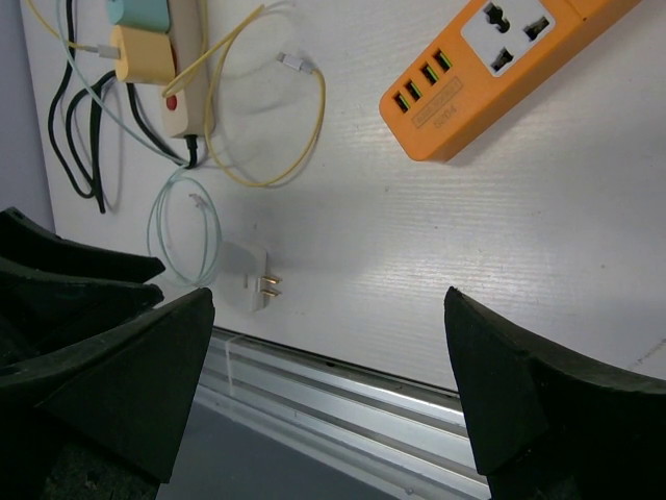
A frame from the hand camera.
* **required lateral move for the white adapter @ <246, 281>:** left
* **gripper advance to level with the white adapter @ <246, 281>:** 13.9cm
